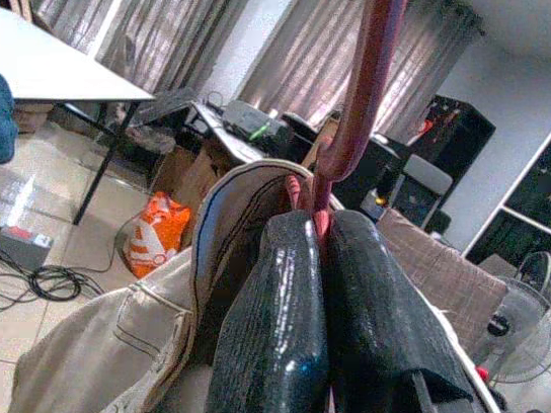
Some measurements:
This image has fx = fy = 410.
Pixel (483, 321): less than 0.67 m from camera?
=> No.
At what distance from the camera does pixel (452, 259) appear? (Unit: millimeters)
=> 1070
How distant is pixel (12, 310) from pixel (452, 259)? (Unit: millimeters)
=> 1264
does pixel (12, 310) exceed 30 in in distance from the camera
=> Yes.
